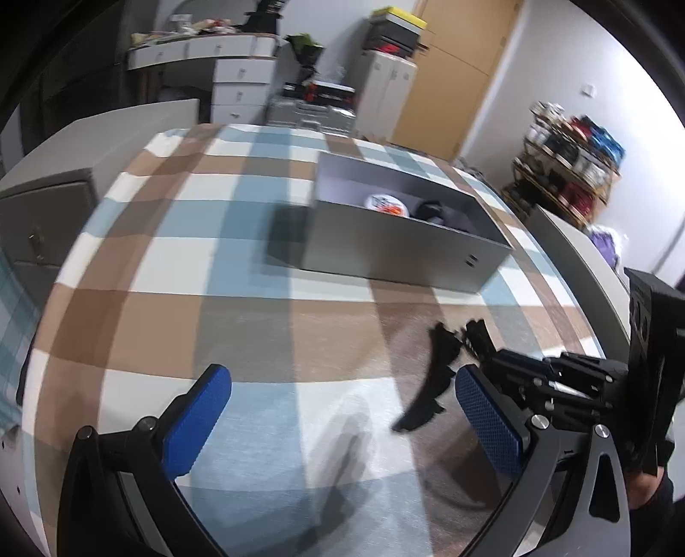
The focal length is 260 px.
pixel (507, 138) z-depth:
1.585 m.
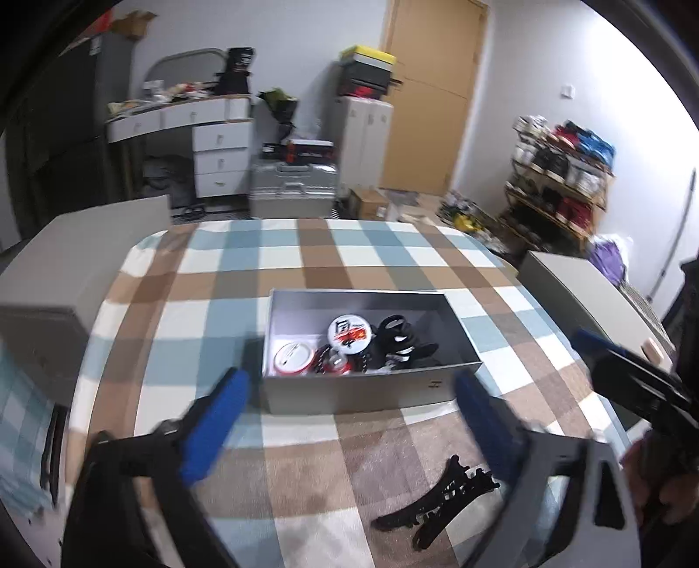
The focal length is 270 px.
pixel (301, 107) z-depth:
1.570 m.
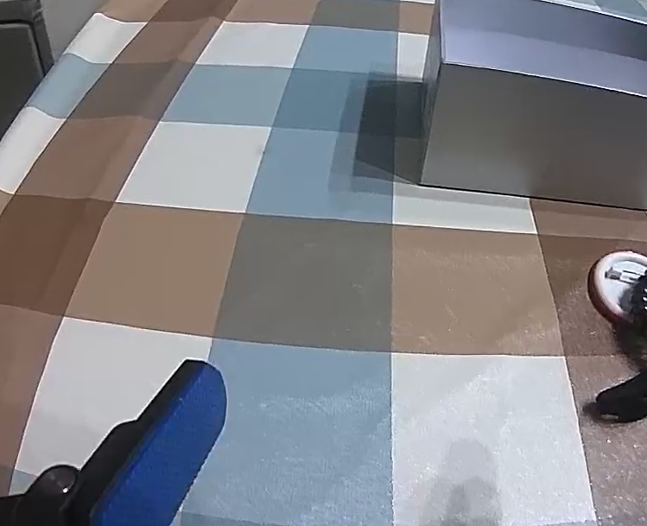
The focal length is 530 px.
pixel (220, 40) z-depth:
0.334 m.
